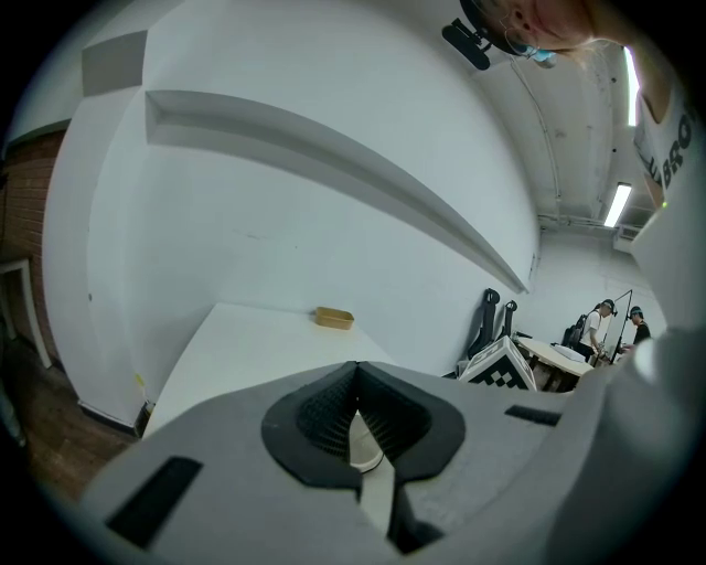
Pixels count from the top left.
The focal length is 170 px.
Report the depth value at the spot at [487, 213]. [mm]
=> about 1045mm
Distance from camera: which is greater, the spot at [498, 204] or the spot at [320, 194]?
=> the spot at [498, 204]
Find the depth of the spot at [263, 185]. [mm]
=> about 548mm
I want to know how far the spot at [445, 330] is from the camera. [mm]
=> about 1352mm
Measure how far the spot at [263, 185] and the spot at [320, 194] are from each other. [mm]
=> about 235mm
Checking: how far is the spot at [498, 204] from the spot at [487, 213]? [mm]
=> about 311mm
Say the depth of the spot at [493, 199]. [mm]
=> about 1084mm
distance from camera to the spot at [504, 262]? [mm]
=> about 1447mm
